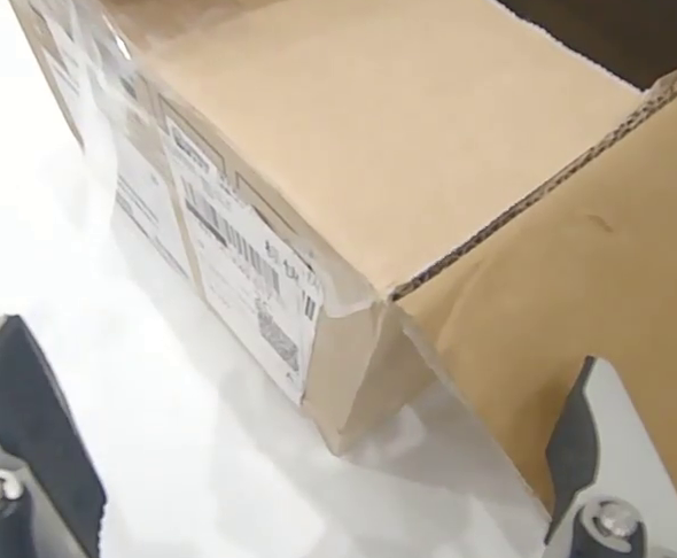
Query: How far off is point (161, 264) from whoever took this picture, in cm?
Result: 31.0 centimeters
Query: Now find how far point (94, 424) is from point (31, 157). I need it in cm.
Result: 18.5 centimeters
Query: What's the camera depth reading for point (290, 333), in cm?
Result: 20.5 centimeters
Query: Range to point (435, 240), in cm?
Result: 14.0 centimeters
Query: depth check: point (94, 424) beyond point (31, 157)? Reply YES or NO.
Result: NO
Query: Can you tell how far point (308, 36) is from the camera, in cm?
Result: 17.6 centimeters
